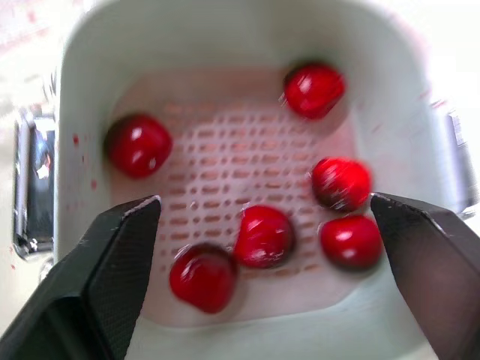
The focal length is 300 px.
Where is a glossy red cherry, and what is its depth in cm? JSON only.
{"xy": [139, 144], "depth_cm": 13.6}
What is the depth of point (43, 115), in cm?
9.5
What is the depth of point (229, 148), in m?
0.158
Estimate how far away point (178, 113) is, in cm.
15.6
